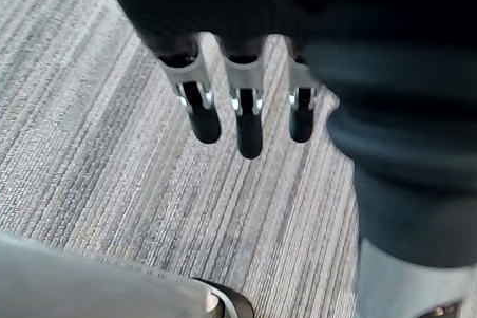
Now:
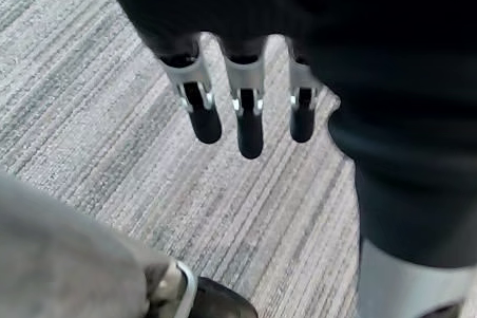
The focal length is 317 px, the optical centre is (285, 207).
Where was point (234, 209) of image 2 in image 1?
[211, 205]
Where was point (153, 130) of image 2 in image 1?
[111, 137]
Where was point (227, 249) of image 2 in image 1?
[211, 245]
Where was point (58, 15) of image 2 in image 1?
out of view
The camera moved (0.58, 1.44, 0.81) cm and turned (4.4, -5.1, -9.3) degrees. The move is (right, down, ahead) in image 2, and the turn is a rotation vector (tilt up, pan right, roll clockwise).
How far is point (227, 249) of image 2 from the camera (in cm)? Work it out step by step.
Same point in image 1: (211, 245)
Lens distortion: small
With the camera's turn undone = (211, 245) rotated by (-4.4, 5.1, 9.3) degrees = (232, 259)
Parallax in y = 259 - 249 = 10 px
Pixels from centre = 259 - 207 = 52 px
Depth = (focal length * move down - pixels from centre * move ahead) / parallax = (317 * 1.44 - 52 * 0.81) / 10 = (456.48 - 42.12) / 10 = 414.36 / 10 = 41.4 cm
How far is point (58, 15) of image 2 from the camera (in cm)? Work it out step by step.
Same point in image 1: out of view, so can't triangulate
Depth ~ 44.8 cm
